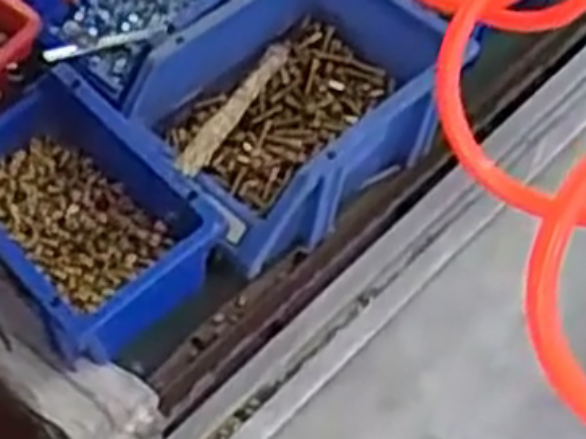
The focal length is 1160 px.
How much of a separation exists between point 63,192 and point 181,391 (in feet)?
0.425

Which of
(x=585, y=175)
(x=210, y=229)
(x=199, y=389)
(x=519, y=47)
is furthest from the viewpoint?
(x=519, y=47)

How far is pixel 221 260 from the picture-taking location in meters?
0.645

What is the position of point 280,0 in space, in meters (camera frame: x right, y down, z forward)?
(-0.008, -0.128, 0.691)

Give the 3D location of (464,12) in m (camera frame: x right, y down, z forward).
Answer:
(0.064, -0.079, 0.460)

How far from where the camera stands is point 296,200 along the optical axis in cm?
61.5

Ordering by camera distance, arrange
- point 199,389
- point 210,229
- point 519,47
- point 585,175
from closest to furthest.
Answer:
1. point 585,175
2. point 210,229
3. point 199,389
4. point 519,47

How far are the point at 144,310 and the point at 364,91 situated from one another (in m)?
0.199

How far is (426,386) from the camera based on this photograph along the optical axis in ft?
2.200

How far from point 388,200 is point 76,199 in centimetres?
19.0

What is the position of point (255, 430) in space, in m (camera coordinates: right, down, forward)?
(-0.021, 0.117, 0.641)

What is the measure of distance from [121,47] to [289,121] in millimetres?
113

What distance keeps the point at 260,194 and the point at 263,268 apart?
0.044 metres

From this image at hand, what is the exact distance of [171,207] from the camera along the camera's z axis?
2.087 ft

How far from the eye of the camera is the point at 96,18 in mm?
720

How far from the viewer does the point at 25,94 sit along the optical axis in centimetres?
65.7

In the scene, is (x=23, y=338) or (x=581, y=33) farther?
(x=581, y=33)

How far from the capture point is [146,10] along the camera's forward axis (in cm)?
72.4

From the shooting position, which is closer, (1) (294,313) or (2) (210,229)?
(2) (210,229)

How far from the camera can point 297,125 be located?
70.7 centimetres

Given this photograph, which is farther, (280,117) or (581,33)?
(581,33)

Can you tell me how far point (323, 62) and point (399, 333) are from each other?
17.2 cm

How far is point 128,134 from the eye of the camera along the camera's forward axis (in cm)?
61.5
